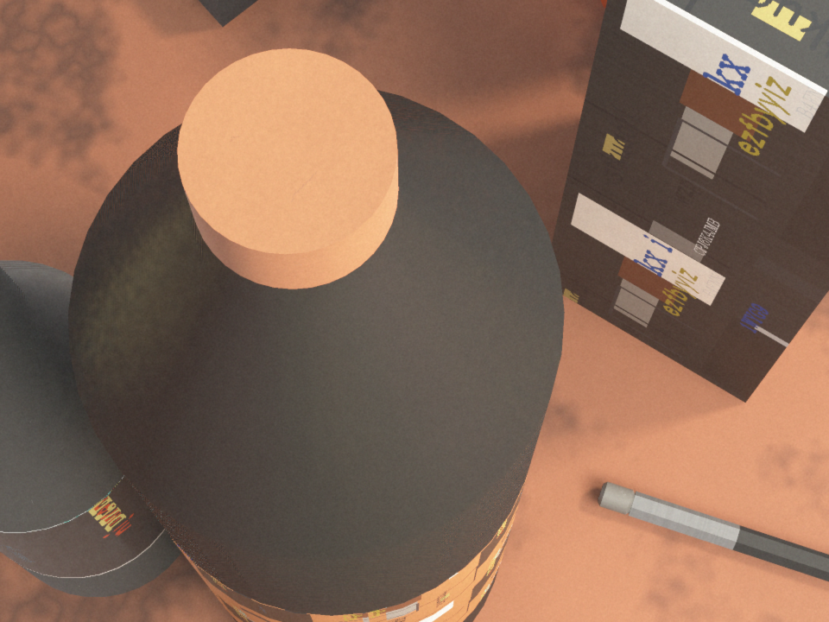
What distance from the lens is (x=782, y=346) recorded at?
499 millimetres

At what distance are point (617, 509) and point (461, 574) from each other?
15.7cm

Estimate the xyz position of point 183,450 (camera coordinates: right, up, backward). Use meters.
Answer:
(-0.038, -0.023, -0.302)

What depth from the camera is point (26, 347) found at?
37.4 cm

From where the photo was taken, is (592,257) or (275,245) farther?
(592,257)

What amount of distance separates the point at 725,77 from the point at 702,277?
0.378 ft

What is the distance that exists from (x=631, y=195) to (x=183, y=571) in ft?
0.595

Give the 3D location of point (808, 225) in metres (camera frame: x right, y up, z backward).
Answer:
(0.090, 0.020, -0.421)

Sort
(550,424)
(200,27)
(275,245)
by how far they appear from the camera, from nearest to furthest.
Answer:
1. (275,245)
2. (550,424)
3. (200,27)

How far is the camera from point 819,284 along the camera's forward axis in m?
0.447

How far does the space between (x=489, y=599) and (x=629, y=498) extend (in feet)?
0.169

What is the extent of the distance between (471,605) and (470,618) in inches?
1.33

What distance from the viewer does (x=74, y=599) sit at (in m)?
0.543

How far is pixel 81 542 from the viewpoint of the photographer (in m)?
0.460

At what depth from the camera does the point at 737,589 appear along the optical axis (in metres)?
0.544

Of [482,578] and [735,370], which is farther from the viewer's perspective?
[735,370]

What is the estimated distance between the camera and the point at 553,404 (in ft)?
1.837

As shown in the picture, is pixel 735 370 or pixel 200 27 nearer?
pixel 735 370

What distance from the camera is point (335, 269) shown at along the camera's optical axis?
25.7cm

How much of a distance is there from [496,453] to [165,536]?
222 mm

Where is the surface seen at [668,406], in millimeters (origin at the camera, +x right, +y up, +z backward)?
(77, -29, -560)

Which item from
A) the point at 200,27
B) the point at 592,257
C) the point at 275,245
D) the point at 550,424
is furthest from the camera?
the point at 200,27

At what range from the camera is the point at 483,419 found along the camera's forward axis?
1.005ft
